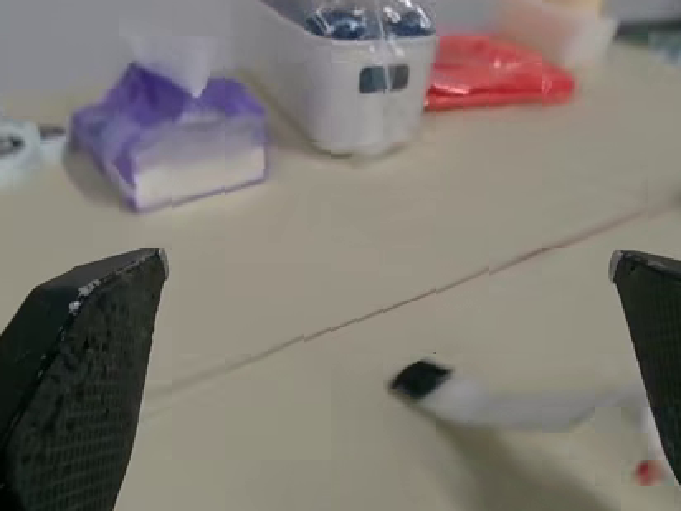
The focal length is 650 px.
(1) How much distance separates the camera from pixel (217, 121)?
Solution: about 39.6 centimetres
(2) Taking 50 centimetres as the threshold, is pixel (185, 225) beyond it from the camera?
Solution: no
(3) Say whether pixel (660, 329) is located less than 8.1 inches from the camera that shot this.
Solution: yes
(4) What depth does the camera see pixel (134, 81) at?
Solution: about 43.1 centimetres
